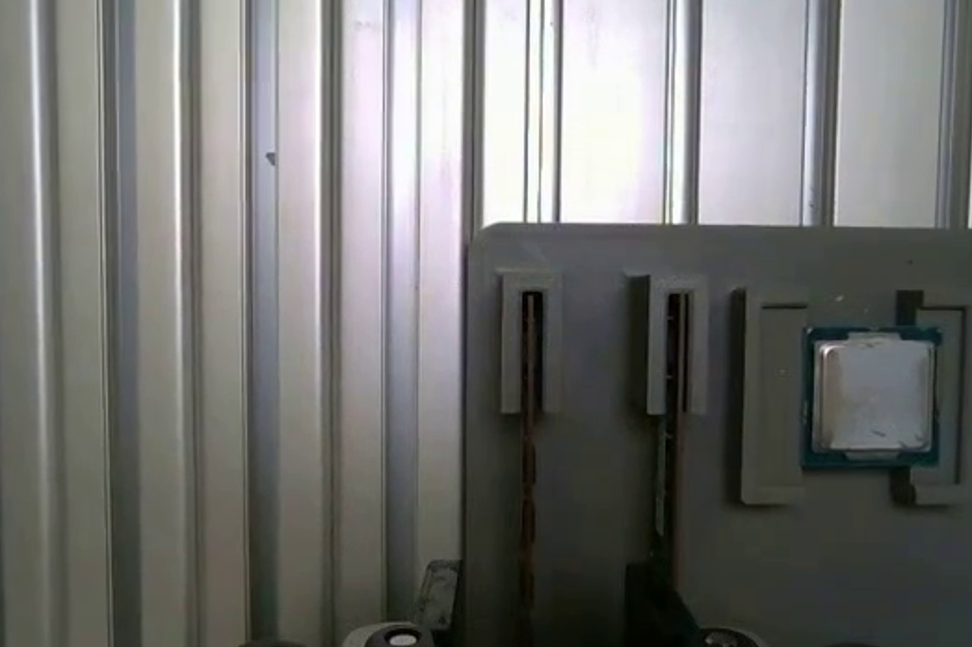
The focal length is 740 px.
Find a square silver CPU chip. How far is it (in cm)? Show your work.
Pixel: (870, 395)
Opposite edges: (869, 464), (873, 330)
Size in pixels = sqrt((873 - 869)**2 + (464 - 330)**2) = 134 px
Actual size ~ 3.6 cm
Distance from the camera = focal length * actual size / size in pixels = 740 * 3.6 / 134 = 19.9 cm
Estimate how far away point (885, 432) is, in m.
0.19
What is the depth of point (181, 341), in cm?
20.8
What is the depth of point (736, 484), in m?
0.20
